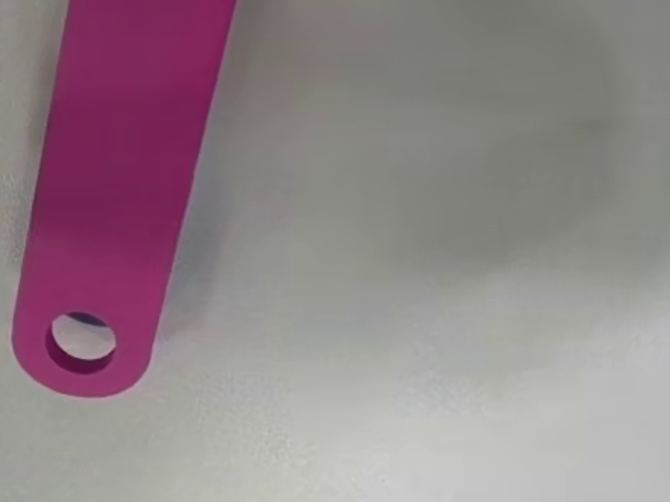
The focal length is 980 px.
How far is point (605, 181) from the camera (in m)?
0.139
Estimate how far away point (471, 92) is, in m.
0.134
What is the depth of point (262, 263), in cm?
14.4
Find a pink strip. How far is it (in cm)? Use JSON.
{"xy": [157, 38], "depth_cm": 12.2}
